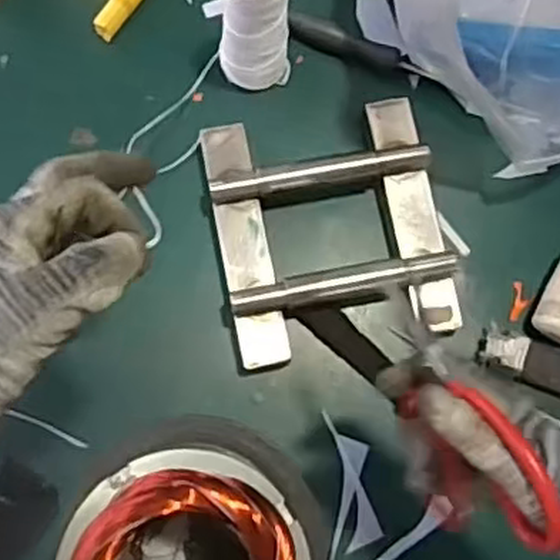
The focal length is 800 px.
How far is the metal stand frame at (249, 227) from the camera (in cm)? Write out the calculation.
Edge pixels: (238, 122), (286, 363)
True span ≈ 19.7 cm
Span in pixels = √((286 − 238)² + (363 − 122)²) = 246 px
Depth = focal length × true span / span in pixels = 800 × 19.7 / 246 = 64.1 cm
